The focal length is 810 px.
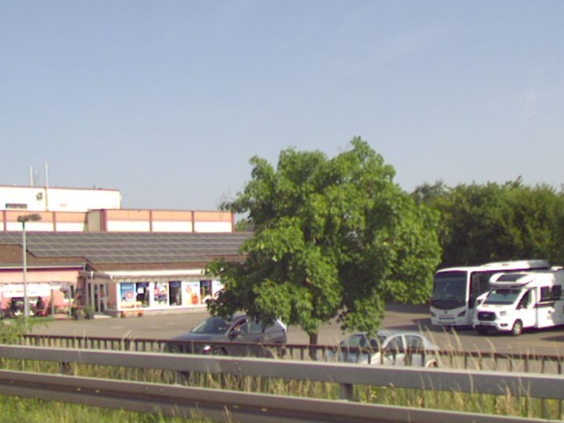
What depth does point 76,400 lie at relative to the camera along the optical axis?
27.6ft

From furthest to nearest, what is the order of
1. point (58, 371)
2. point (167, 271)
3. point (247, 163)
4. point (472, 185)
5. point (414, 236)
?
point (167, 271), point (472, 185), point (247, 163), point (414, 236), point (58, 371)

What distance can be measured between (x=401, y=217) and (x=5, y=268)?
137 feet

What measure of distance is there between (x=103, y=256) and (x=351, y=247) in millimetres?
43929

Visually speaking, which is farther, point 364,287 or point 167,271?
point 167,271

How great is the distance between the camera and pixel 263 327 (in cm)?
2033

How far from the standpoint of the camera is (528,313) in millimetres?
36712

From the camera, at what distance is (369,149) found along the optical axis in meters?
19.4

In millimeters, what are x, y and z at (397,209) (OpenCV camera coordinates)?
(2355, -16, 16888)

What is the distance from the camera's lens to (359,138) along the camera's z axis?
19.4m

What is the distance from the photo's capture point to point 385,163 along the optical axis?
1841 cm

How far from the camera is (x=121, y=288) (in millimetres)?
53596

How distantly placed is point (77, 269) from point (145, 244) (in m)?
8.83

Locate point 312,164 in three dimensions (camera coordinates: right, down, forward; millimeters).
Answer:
(680, -1019, 18761)

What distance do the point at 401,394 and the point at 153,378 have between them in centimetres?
322

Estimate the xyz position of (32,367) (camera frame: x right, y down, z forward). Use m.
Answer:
(-3.33, 2.01, 10.61)

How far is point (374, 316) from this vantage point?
17.0 m

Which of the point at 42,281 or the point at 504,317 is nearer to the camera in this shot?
the point at 504,317

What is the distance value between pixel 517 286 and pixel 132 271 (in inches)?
1159

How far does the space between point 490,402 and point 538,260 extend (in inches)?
1606

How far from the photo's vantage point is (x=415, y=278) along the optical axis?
62.3ft

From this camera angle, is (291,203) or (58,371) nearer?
(58,371)

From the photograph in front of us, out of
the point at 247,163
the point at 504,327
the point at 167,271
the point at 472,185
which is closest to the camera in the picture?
the point at 247,163
